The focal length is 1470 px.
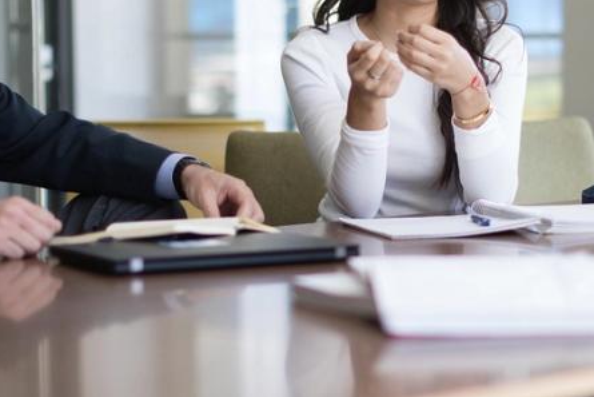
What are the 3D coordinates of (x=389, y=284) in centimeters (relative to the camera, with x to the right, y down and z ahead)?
(8, 7, 121)

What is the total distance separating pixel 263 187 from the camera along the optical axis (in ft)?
8.94

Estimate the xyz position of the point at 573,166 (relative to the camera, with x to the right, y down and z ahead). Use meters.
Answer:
(0.56, -0.07, 2.98)

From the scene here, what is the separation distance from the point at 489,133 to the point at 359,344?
128 cm

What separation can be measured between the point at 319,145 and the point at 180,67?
7.50 feet

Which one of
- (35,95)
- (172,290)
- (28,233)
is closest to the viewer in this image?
(172,290)

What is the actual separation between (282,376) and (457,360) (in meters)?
0.14

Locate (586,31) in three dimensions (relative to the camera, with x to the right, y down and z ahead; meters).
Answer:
(0.90, -0.52, 4.52)

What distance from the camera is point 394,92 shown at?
91.6 inches

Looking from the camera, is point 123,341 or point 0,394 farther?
point 123,341

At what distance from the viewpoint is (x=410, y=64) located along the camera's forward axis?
2261mm

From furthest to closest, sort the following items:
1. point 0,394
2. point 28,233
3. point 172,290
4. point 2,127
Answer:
1. point 2,127
2. point 28,233
3. point 172,290
4. point 0,394

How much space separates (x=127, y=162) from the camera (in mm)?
2337

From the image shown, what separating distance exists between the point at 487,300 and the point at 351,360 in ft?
0.45

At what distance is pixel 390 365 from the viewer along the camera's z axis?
3.51 ft

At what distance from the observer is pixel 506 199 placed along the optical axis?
2.47 m

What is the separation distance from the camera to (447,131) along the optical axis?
8.36ft

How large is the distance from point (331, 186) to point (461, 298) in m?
1.26

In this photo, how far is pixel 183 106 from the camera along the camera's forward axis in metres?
4.80

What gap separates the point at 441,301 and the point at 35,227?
2.42ft

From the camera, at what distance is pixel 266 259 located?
166 cm

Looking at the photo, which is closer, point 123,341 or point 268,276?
point 123,341

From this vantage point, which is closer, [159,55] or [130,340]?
[130,340]
